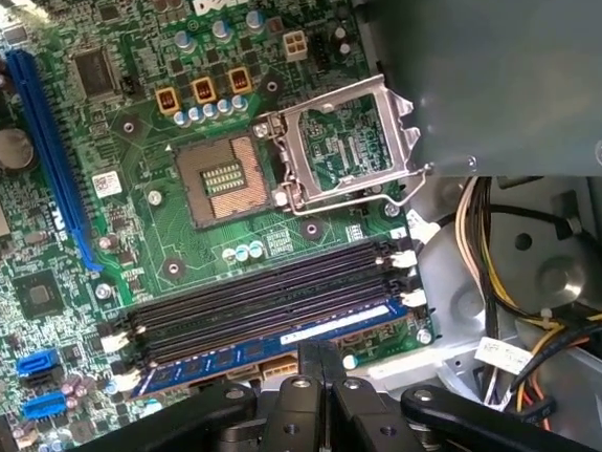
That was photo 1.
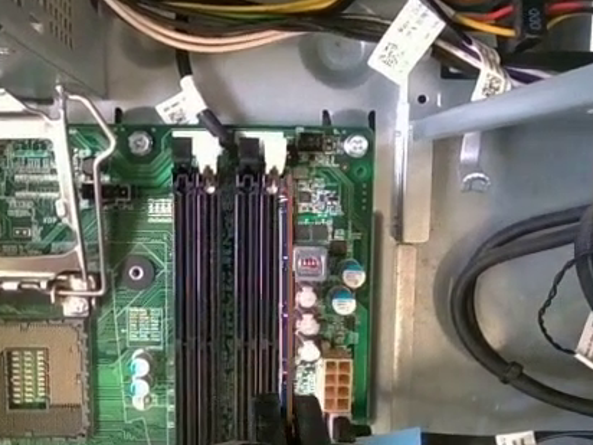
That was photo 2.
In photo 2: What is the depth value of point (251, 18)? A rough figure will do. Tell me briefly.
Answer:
Around 19 centimetres.
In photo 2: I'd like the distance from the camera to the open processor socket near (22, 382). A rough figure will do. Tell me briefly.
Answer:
Looks like 19 centimetres.
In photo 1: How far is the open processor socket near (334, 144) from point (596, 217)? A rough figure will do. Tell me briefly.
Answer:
16 centimetres
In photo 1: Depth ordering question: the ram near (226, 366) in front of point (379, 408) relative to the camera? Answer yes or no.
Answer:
No.
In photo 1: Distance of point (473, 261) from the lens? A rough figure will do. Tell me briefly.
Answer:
The depth is 23 centimetres.
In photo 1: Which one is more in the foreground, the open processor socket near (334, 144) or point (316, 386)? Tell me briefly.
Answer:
Point (316, 386), it seems.
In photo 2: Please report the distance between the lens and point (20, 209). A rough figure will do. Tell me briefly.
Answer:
The depth is 18 centimetres.
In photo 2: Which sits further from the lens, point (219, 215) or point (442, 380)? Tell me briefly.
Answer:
It's point (442, 380).
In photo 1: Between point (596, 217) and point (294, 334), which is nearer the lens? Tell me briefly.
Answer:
Point (294, 334), it seems.
